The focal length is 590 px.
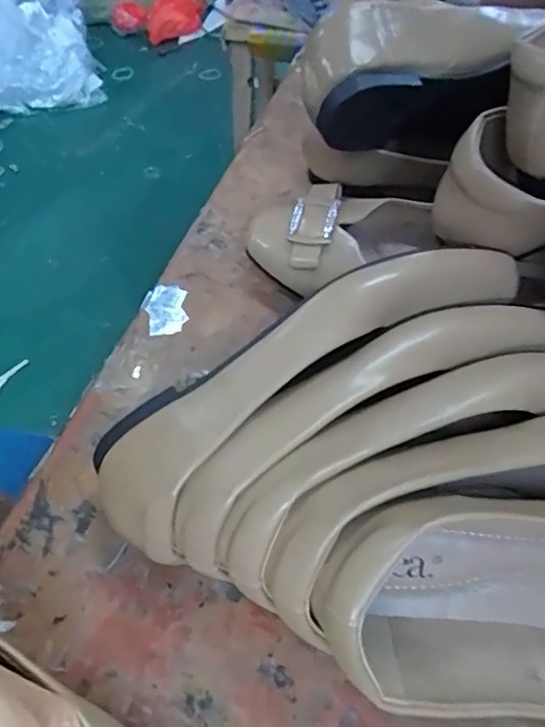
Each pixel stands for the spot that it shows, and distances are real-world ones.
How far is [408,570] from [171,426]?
0.120 m

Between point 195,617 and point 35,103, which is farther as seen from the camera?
point 35,103

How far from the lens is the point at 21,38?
1.699 meters

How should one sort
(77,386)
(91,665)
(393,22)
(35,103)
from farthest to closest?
(35,103), (77,386), (393,22), (91,665)

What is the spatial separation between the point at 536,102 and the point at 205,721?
0.305 m

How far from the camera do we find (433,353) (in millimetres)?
276

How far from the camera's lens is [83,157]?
1604 mm

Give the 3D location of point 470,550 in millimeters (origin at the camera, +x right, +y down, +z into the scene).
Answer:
(83, 78, 249)

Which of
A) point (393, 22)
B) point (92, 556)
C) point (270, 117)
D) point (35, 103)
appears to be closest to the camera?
point (92, 556)

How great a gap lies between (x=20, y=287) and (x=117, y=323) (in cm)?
26.0

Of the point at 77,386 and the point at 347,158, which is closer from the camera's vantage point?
the point at 347,158

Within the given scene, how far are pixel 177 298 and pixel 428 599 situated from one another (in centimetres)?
23.8

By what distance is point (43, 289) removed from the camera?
53.05 inches

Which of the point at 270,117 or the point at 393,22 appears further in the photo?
the point at 270,117

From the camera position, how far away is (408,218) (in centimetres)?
40.1

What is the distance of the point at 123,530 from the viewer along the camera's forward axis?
0.269m

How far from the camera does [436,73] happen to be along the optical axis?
36.0 centimetres

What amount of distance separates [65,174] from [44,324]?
1.715ft

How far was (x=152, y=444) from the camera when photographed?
0.266 m

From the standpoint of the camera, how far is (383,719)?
0.836 feet

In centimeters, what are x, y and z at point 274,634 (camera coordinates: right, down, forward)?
(0.1, 12.5, 27.4)

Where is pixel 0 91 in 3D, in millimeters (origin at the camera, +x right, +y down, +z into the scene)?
(-798, -797, 1702)

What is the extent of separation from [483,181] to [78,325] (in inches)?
45.05
